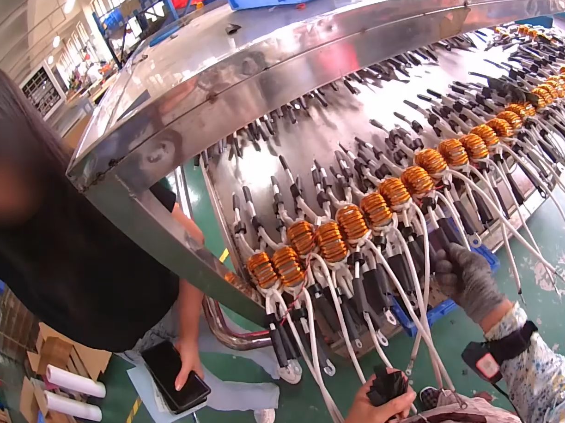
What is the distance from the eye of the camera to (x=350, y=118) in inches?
31.23

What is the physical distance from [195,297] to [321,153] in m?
0.45

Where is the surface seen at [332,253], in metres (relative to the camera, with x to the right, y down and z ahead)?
(0.080, 0.069, 0.454)

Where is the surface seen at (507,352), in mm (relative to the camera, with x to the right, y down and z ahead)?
(269, 188, 241)

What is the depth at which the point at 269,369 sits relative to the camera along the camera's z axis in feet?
3.99

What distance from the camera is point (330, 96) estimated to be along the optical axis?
859 millimetres

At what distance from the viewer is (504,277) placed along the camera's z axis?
108.4 centimetres

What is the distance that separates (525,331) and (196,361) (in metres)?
0.54

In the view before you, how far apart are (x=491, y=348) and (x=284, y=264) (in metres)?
0.34

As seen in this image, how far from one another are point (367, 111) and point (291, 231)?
50.1cm

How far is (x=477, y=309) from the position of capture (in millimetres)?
283

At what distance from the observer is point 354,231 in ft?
1.50

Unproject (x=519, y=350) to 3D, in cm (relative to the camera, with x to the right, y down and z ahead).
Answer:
(28.1, 18.5, 23.1)

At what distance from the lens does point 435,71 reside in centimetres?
77.8

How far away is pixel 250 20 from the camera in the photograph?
1.189 ft

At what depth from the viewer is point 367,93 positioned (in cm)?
88.5

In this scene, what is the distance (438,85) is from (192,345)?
3.156 ft

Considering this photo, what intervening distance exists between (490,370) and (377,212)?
12.24 inches
